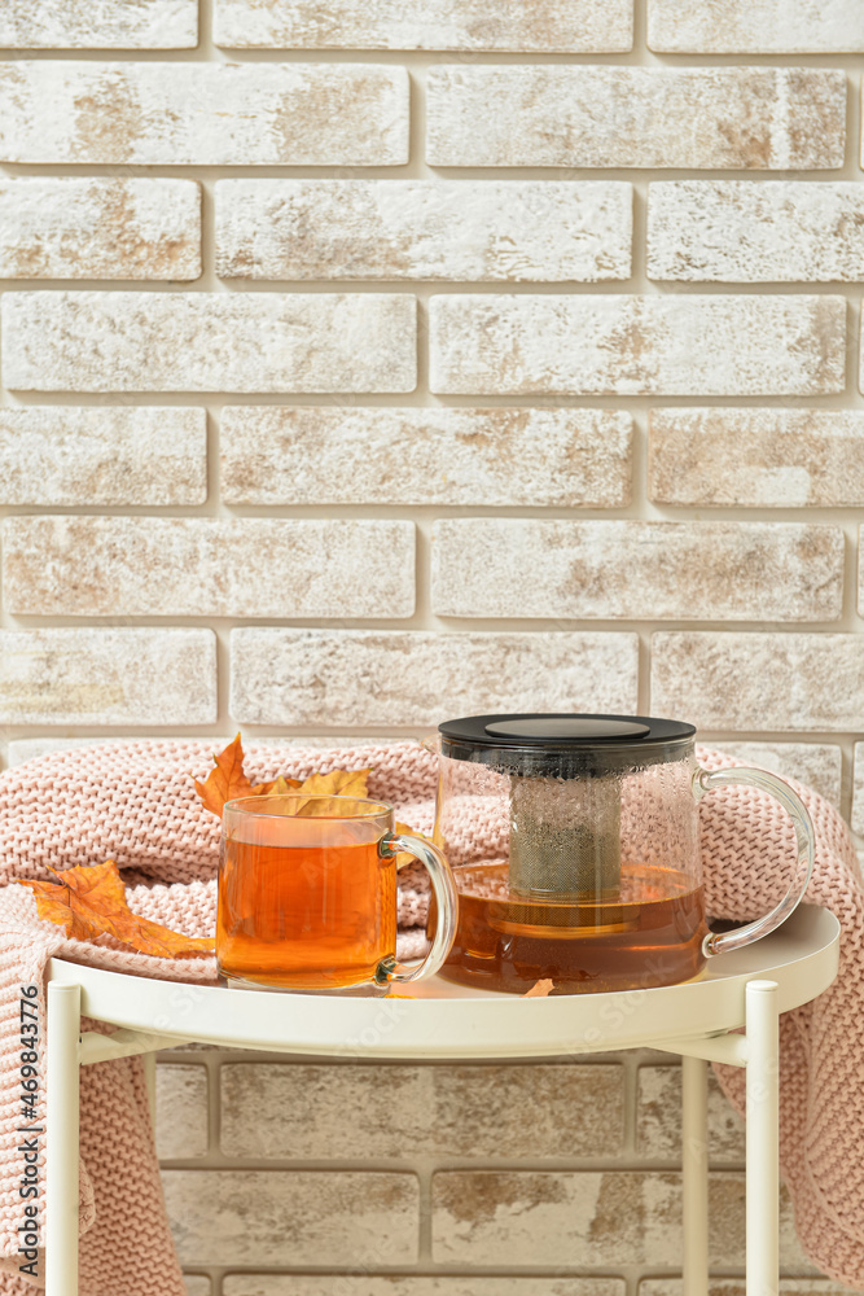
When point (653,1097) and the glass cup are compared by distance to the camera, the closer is the glass cup.
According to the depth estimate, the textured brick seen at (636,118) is 119.4 cm from the camera.
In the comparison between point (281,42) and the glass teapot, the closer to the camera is the glass teapot.
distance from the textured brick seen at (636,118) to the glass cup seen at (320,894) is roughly 61.8 cm
